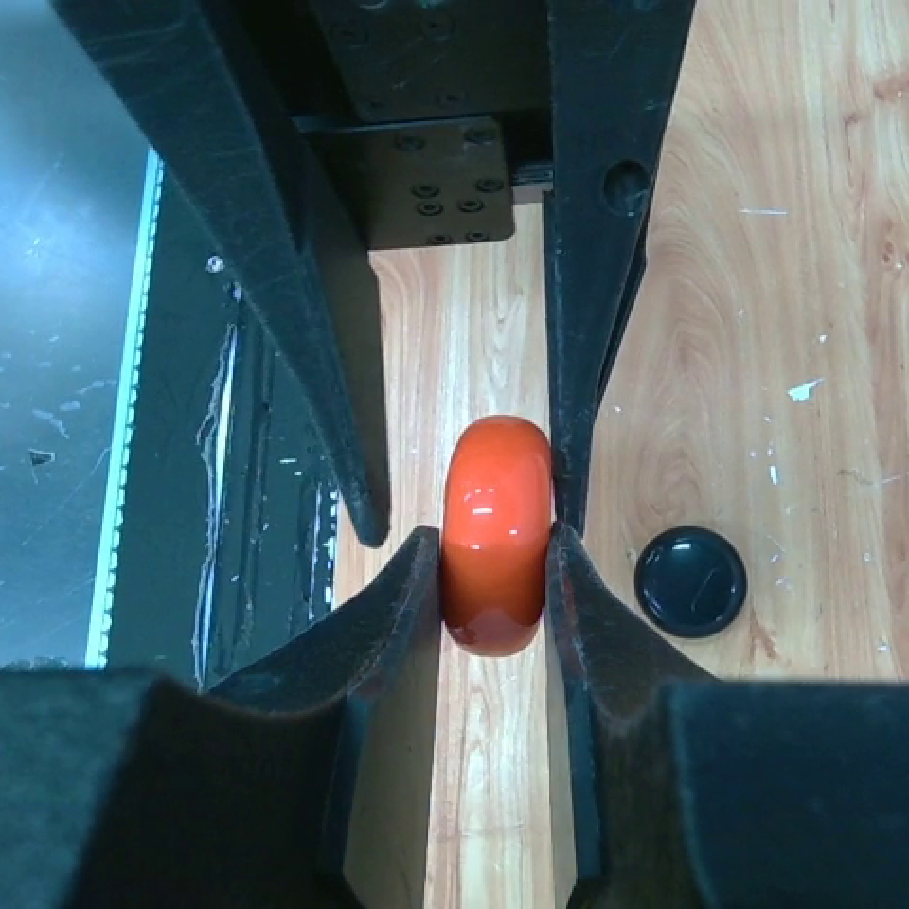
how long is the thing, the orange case roughly 4.6cm
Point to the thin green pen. not in view
